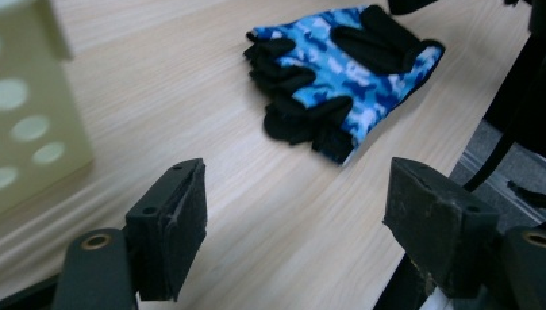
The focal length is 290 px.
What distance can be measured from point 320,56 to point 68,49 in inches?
5.04

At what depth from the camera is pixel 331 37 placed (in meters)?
0.180

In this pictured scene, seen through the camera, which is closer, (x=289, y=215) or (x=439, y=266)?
(x=439, y=266)

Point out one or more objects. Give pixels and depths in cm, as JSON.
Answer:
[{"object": "blue camouflage fingerless glove", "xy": [346, 68], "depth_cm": 16.9}, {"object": "pale yellow perforated basket", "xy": [29, 121], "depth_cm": 8.6}]

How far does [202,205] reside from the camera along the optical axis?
0.299 ft

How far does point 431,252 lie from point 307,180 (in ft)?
0.260

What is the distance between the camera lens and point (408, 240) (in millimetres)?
84

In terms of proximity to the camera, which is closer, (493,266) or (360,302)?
(493,266)

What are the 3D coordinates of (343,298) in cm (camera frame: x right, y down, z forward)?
(3.0, 6.1, 12.3)

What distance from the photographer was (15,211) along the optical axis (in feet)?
0.355

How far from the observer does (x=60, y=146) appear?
0.339ft

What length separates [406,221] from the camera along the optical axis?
85 mm

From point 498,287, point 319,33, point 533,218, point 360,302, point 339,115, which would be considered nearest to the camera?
point 498,287

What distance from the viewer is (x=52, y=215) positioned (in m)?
0.111

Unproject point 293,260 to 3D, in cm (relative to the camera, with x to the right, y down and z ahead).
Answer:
(0.9, 4.5, 12.6)

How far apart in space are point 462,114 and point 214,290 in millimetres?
208

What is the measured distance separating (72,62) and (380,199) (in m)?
0.174

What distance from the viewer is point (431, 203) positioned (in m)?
0.073
